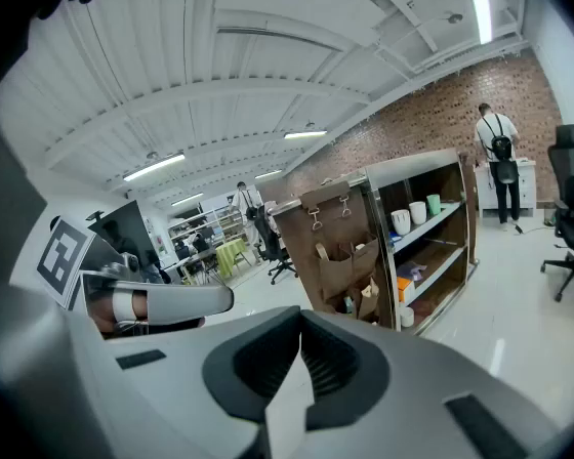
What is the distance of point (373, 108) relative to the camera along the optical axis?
8.463 ft

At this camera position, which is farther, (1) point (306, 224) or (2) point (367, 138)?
(2) point (367, 138)

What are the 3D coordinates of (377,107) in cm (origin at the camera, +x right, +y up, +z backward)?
(189.2, 266.3, -248.5)

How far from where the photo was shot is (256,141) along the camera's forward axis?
3491mm

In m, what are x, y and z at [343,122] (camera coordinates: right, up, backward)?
(1.447, 2.834, -3.432)

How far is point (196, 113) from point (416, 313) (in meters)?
3.439

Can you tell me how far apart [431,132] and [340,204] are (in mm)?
3168

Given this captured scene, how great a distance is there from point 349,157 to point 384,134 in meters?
1.194

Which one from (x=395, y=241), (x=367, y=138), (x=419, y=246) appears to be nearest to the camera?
(x=395, y=241)

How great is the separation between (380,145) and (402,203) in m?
2.806

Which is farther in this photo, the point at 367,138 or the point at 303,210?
the point at 367,138

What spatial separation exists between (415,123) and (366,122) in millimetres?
1203

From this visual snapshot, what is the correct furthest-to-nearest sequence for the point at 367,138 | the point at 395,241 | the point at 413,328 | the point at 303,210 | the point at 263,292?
the point at 367,138 → the point at 263,292 → the point at 413,328 → the point at 395,241 → the point at 303,210

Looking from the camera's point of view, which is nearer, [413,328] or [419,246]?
[413,328]

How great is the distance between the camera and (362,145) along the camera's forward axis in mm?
3270

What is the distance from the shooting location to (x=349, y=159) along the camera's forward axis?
12.445 ft

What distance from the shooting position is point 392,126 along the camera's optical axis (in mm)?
2423

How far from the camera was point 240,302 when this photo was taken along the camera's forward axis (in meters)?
2.047

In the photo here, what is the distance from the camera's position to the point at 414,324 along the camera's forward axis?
2.120 ft

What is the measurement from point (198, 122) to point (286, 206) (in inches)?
115.73

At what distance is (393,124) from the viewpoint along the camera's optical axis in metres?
2.388

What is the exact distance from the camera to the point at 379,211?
43.9cm

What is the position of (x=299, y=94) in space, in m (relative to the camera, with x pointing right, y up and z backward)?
(0.183, 2.394, -2.235)
